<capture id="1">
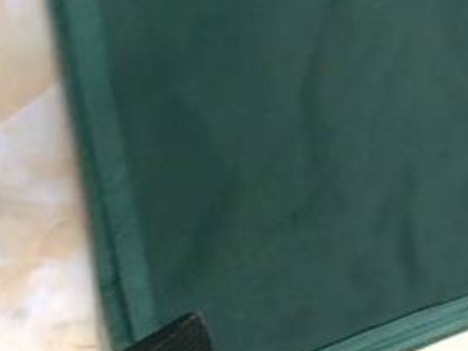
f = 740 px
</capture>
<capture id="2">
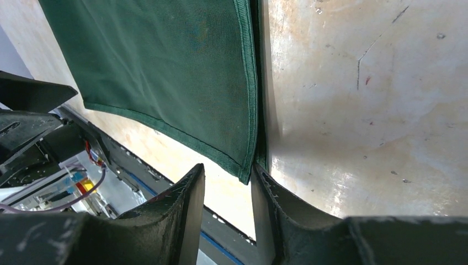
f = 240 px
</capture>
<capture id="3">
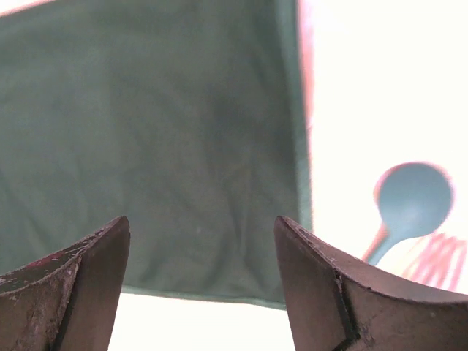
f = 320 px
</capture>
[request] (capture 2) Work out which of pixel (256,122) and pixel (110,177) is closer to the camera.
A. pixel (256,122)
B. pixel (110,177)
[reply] A
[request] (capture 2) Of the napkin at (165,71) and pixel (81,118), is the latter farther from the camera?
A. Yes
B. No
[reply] A
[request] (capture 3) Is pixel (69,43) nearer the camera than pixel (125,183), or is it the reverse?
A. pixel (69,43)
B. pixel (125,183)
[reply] A
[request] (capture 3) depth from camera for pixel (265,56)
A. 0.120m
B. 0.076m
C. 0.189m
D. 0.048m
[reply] C
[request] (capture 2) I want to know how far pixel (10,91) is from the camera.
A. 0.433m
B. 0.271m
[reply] B
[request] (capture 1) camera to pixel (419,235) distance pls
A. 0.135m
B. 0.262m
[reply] B
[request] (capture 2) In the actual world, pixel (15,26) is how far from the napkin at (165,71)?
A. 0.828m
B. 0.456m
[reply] B
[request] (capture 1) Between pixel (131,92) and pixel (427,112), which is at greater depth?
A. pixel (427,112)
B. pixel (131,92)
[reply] A
